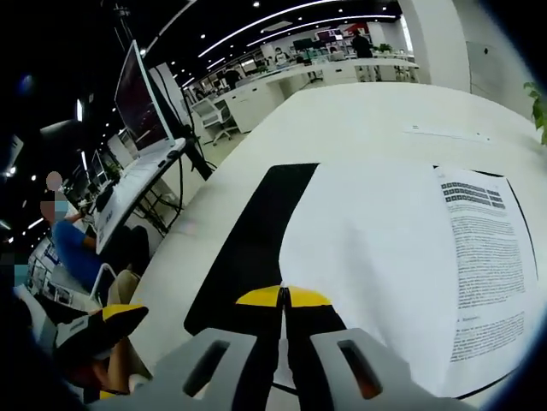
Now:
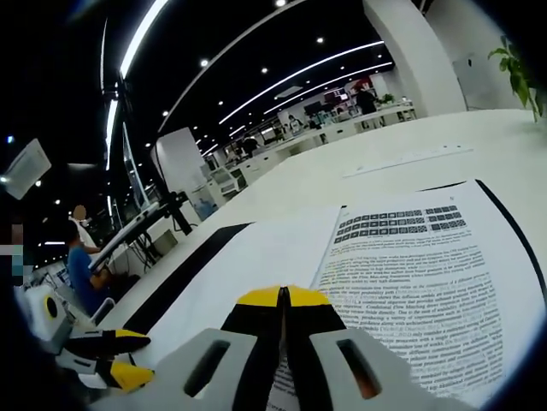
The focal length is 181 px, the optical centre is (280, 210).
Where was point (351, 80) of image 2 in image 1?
[346, 22]
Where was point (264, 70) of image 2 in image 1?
[256, 4]
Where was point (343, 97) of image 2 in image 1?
[337, 37]
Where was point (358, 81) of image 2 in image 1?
[353, 25]
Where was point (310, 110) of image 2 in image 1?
[299, 45]
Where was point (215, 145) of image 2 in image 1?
[192, 79]
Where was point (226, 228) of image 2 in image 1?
[281, 166]
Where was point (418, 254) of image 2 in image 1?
[492, 220]
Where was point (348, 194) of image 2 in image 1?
[423, 153]
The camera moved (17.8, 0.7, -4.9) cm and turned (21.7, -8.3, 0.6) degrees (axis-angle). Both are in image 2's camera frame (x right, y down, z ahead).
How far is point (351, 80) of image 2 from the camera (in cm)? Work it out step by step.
Match in image 1: (346, 22)
Lens distortion: too large to triangulate
Estimated depth ≈ 497.2 cm
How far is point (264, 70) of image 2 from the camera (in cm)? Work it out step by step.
Match in image 1: (256, 4)
Lens distortion: too large to triangulate
Estimated depth ≈ 345.3 cm
